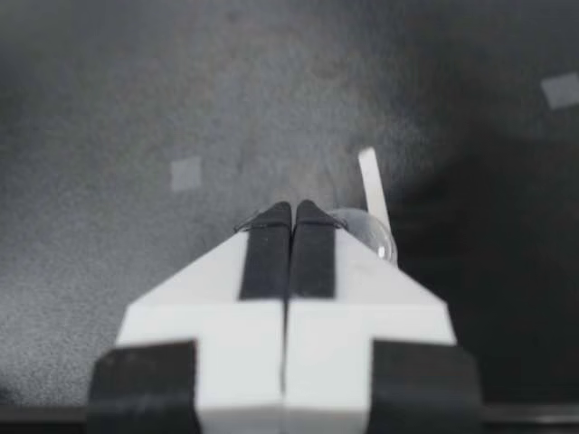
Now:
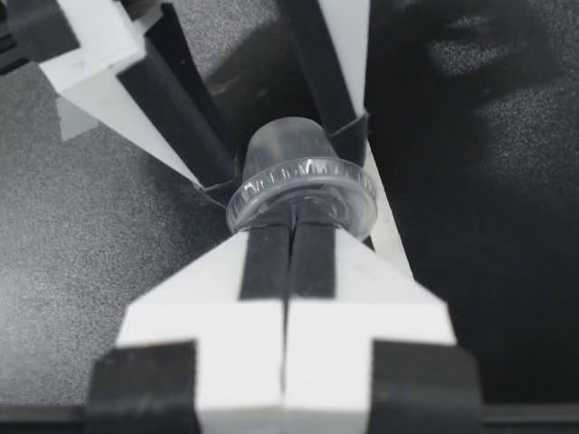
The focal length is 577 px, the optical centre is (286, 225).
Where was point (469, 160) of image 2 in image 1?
[454, 253]
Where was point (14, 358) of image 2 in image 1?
[107, 337]
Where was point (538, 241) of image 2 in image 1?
[491, 311]
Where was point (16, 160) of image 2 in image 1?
[132, 197]
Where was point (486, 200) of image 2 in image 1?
[461, 279]
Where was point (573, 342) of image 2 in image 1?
[504, 376]
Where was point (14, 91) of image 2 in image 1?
[138, 149]
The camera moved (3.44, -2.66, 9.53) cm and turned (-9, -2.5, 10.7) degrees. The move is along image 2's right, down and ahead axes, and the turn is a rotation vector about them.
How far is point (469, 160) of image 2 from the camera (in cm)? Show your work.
Match in image 1: (454, 253)
Lens distortion: small
Without the rotation = (454, 253) rotated by (9, 2.5, -10.7) degrees = (477, 127)
Shift in y = 127 - 160 = -33 px
Pixels from centre = 127 - 225 = -98 px
Depth = (focal length × move down - pixels from centre × move ahead) / shift = (577 × (-2.66) - (-98) × 9.53) / (-33) = (-1534.82 - (-933.94)) / (-33) = -600.88 / (-33) = 18.2 cm
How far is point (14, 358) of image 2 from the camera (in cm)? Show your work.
Match in image 1: (107, 337)
Lens distortion: small
Without the rotation = (107, 337) rotated by (9, 2.5, -10.7) degrees = (152, 272)
Shift in x = 152 - 14 = 138 px
Pixels from centre = 152 - 286 = -134 px
Depth = (focal length × move right - pixels from centre × move ahead) / shift = (577 × 3.44 - (-134) × 9.53) / 138 = (1984.88 - (-1277.02)) / 138 = 3261.9 / 138 = 23.6 cm
